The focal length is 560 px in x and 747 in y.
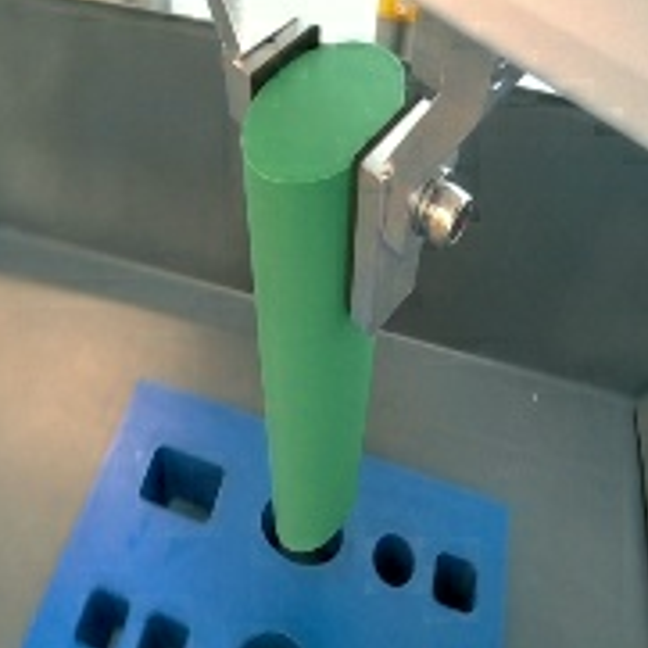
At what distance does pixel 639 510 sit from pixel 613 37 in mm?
377

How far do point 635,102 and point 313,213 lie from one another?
0.203 ft

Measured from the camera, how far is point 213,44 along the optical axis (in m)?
0.37

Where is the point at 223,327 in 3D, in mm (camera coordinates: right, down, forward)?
(-79, 2, 435)

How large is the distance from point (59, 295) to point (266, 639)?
283mm

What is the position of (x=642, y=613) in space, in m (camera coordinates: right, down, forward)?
(0.195, 0.134, 0.343)

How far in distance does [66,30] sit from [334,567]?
32.6 cm

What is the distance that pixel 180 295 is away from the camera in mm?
449

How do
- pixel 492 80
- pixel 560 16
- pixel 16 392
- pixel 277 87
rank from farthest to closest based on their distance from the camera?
pixel 16 392, pixel 277 87, pixel 492 80, pixel 560 16

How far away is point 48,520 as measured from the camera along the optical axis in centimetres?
34.6

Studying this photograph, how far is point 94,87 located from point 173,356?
0.513 feet

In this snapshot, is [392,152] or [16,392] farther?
[16,392]

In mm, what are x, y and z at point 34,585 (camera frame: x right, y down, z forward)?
(-177, 119, 324)

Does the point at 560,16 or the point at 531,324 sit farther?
the point at 531,324

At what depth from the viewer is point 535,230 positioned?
38.6cm

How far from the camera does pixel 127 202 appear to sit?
440mm

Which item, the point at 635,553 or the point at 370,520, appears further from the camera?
the point at 635,553

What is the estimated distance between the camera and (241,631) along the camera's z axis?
27.3 cm

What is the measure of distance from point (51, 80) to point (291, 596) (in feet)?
1.07

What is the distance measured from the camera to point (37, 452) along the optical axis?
14.53 inches

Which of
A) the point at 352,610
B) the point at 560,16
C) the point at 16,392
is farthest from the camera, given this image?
the point at 16,392

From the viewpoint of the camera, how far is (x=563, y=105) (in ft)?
1.15

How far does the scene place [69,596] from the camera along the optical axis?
27.5 centimetres
